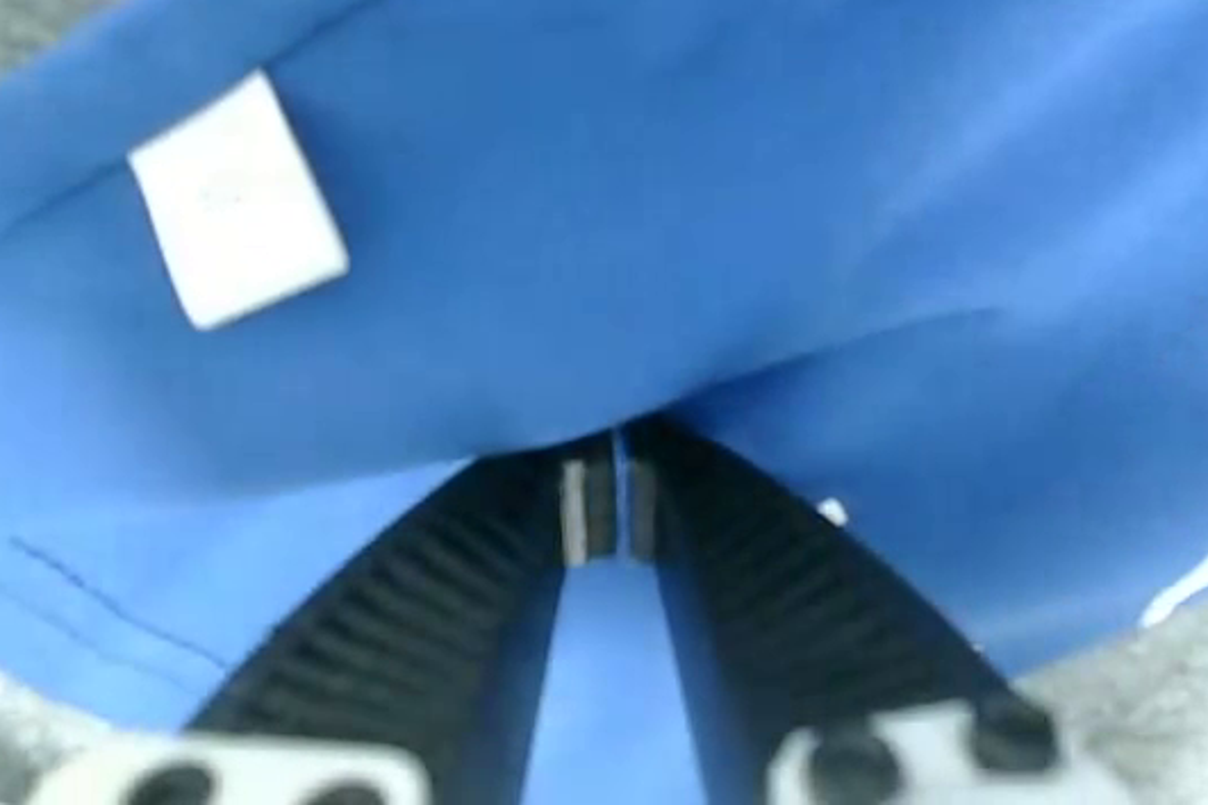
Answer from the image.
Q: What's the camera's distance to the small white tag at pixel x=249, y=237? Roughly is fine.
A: It's roughly 0.10 meters from the lens.
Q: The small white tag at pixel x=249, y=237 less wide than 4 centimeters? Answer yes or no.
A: yes
